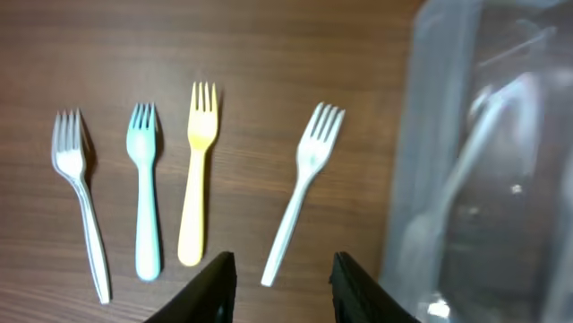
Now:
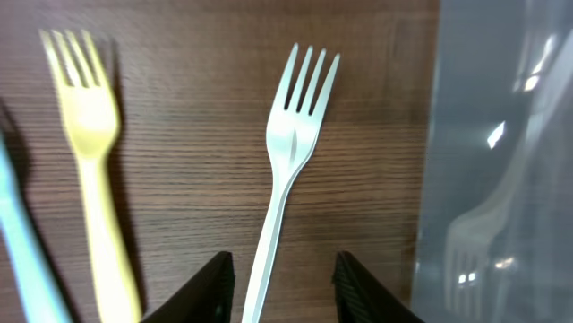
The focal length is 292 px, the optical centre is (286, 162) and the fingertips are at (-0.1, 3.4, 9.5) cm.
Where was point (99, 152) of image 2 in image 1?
[204, 148]
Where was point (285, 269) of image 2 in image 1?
[298, 242]
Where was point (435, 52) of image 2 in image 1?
[401, 116]
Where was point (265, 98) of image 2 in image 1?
[300, 129]
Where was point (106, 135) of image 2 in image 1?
[209, 140]
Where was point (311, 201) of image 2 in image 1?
[320, 196]
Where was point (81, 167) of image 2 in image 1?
[192, 156]
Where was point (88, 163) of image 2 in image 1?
[197, 153]
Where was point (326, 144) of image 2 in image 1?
[332, 160]
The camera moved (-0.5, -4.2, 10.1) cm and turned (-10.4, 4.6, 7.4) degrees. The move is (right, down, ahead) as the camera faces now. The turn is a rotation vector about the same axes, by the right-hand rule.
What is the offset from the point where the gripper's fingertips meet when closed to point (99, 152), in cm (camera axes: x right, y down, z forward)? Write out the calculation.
Match in image 1: (204, 148)
Lens distortion: small
Without the rotation = (204, 148) rotated by (10.4, -4.6, -7.4) degrees = (171, 106)
Disparity in x = 171 - 99 = 72 px
Pixels from centre = 171 - 286 = -115 px
Depth = (focal length * move right - pixels from centre * move ahead) / disparity = (292 * (-0.5) - (-115) * 10.1) / 72 = (-146 - (-1161.5)) / 72 = 1015.5 / 72 = 14.1 cm
Right of the camera = (x - centre x) * depth / focal length = (99 - 286) * 14.1 / 292 = -9.0 cm
Down from the camera = (y - centre y) * depth / focal length = (152 - 162) * 14.1 / 292 = -0.5 cm
From the fingertips = (right, down, depth) - fingertips = (-9.0, -0.5, 14.1) - (-0.1, 3.4, 9.5) = (-8.9, -3.9, 4.6) cm
If I closed now, would that point be between the fingertips? no
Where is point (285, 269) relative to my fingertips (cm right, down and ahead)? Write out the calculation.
Match in image 1: (298, 242)
Lens distortion: small
Without the rotation = (298, 242) rotated by (10.4, -4.6, -7.4) degrees = (281, 187)
Disparity in y = 187 - 269 = -82 px
Pixels from centre = 187 - 162 = 25 px
Depth = (focal length * move down - pixels from centre * move ahead) / disparity = (292 * (-4.2) - 25 * 10.1) / (-82) = (-1226.4 - 252.5) / (-82) = -1478.9 / (-82) = 18.0 cm
Right of the camera = (x - centre x) * depth / focal length = (285 - 286) * 18.0 / 292 = -0.1 cm
Down from the camera = (y - centre y) * depth / focal length = (269 - 162) * 18.0 / 292 = 6.6 cm
From the fingertips = (right, down, depth) - fingertips = (-0.1, 6.6, 18.0) - (-0.1, 3.4, 9.5) = (0.0, 3.2, 8.5) cm
If I closed now, would that point be between the fingertips? no
